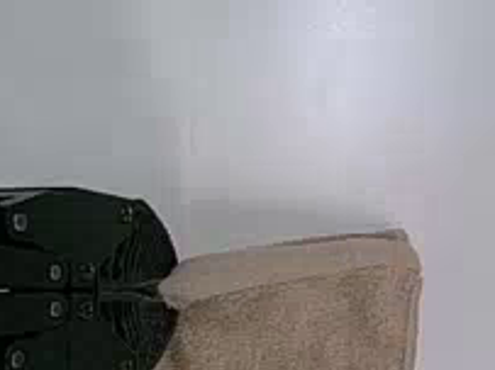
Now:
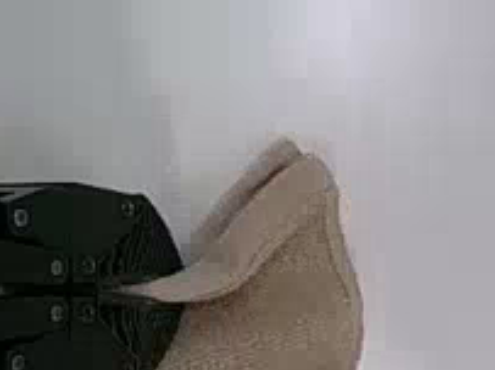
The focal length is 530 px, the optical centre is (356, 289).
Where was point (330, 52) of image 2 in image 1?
[374, 187]
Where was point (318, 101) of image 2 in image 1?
[366, 228]
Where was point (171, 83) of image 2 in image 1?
[251, 229]
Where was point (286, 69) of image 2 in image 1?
[340, 205]
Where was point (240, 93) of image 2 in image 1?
[304, 230]
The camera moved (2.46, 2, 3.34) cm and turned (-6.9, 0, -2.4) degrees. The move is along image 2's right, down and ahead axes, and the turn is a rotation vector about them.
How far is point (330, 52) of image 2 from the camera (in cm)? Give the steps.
In image 1: (374, 187)
Lens distortion: small
Corrected for the turn = (374, 187) rotated by (6.9, 0, 2.4) degrees = (380, 120)
Shift in y = 120 - 52 = 68 px
Pixels from centre = 120 - 289 = -169 px
Depth = (focal length * move down - pixels from centre * move ahead) / shift = (530 * 2 - (-169) * 3.34) / 68 = (1060 - (-564.46)) / 68 = 1624.46 / 68 = 23.9 cm
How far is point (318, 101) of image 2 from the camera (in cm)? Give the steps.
In image 1: (366, 228)
Lens distortion: small
Corrected for the turn = (366, 228) rotated by (6.9, 0, 2.4) degrees = (370, 163)
Shift in y = 163 - 101 = 62 px
Pixels from centre = 163 - 289 = -126 px
Depth = (focal length * move down - pixels from centre * move ahead) / shift = (530 * 2 - (-126) * 3.34) / 62 = (1060 - (-420.84)) / 62 = 1480.84 / 62 = 23.9 cm
